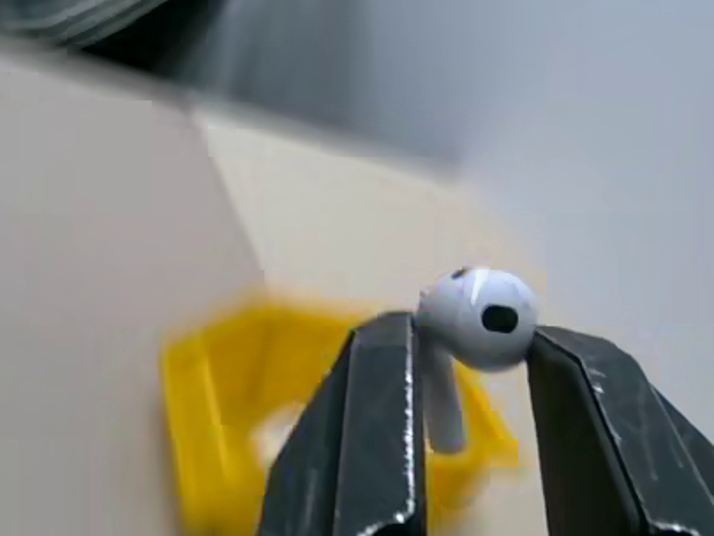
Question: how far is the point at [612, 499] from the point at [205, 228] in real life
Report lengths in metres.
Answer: Approximately 0.45 metres

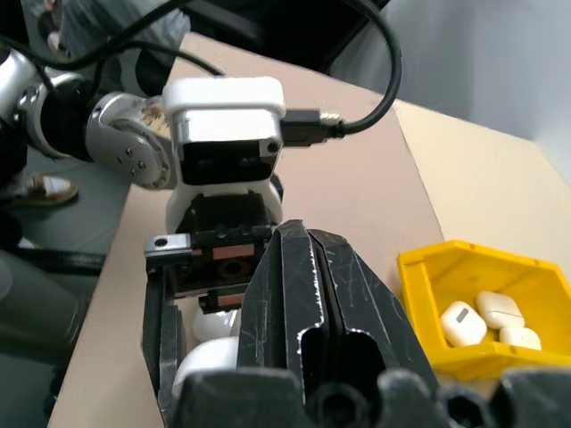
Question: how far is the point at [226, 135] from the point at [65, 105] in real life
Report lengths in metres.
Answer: Approximately 0.20 metres

